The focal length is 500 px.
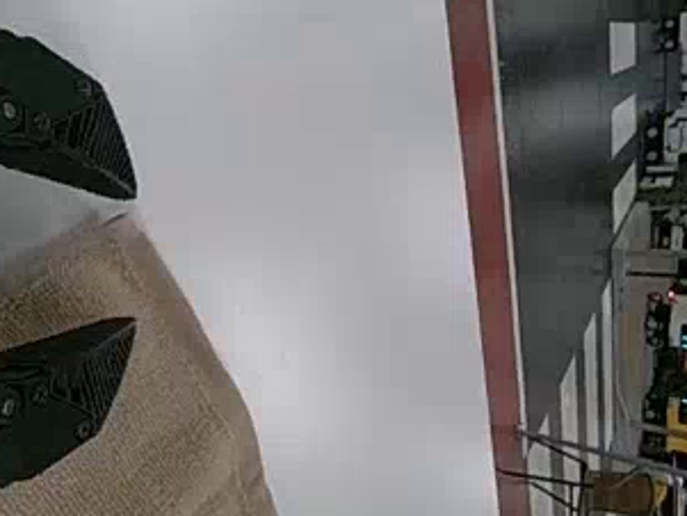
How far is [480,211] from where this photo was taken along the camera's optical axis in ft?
9.166

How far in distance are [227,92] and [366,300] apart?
0.578ft

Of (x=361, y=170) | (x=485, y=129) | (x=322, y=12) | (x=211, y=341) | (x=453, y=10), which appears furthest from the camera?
(x=485, y=129)

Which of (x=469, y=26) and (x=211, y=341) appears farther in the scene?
(x=469, y=26)

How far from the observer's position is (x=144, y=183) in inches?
8.39

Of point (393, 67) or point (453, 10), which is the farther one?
point (453, 10)

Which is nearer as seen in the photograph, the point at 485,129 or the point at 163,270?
the point at 163,270

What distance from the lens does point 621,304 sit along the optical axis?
21.156 feet

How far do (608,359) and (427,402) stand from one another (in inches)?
250.24

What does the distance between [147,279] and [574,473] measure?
482.5 centimetres

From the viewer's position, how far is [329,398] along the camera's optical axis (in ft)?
1.080

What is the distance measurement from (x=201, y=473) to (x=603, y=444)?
6699 mm

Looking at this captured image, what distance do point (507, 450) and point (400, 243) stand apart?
3379 mm

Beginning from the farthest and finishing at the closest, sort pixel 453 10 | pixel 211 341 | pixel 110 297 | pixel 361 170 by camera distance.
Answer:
pixel 453 10 > pixel 361 170 > pixel 211 341 > pixel 110 297

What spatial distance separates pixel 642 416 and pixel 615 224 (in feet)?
12.057

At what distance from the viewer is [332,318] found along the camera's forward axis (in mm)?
327

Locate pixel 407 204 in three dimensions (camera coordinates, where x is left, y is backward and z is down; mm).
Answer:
(-50, -397, -43)

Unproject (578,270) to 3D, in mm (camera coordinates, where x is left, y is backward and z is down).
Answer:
(-2157, -4704, 115)

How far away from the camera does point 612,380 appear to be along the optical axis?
244.68 inches

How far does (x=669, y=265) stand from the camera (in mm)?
6674

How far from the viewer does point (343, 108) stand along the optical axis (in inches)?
12.84

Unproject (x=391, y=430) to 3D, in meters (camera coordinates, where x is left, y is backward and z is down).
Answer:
(-0.037, -0.394, 0.136)

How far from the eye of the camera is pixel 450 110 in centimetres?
44.7
